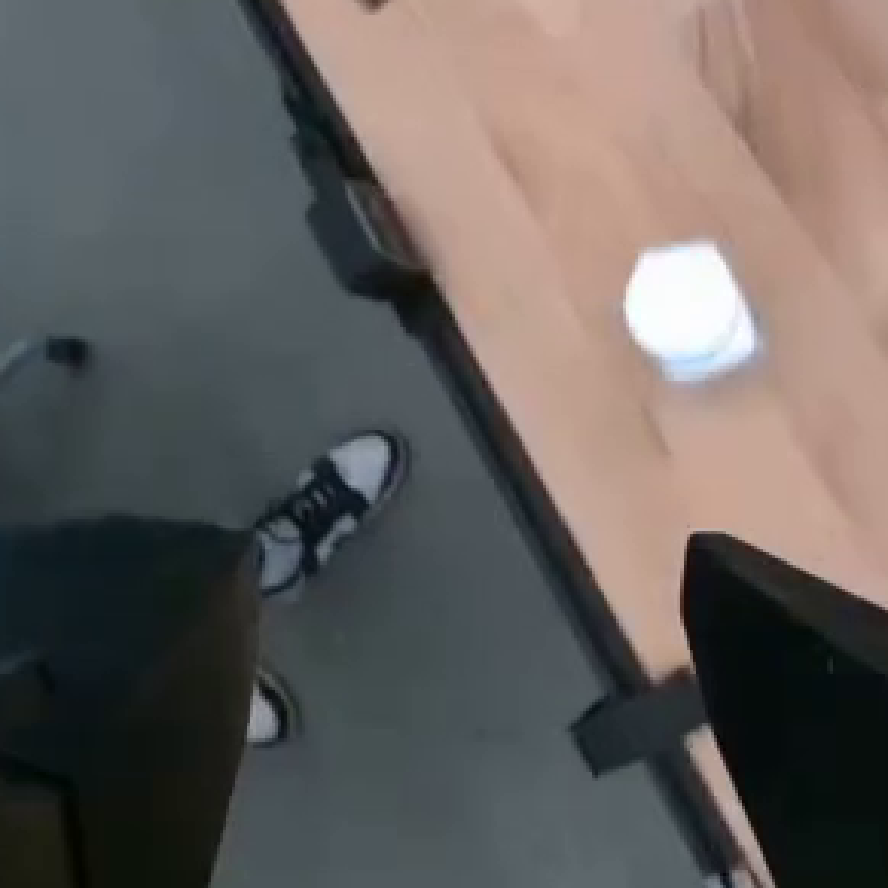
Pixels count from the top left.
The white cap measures 4 cm across.
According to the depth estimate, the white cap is 34 cm from the camera.
